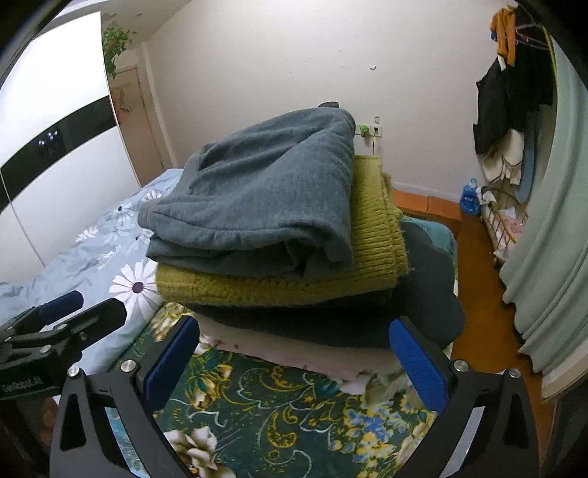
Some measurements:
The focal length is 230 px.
How far is the point at column 426, row 155 from where the picture was taken? Round it. Say it as you would aloud.
One hundred twenty-eight centimetres
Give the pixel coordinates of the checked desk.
Checked desk not visible
Tell me how far into the scene the wooden floor sits, measured from the camera. Round it. Say it as you would aloud.
Ninety-two centimetres
The point at column 447, row 95 nearer to the lens than the point at column 223, row 309? Write 1 for yes and 0 for no.
0
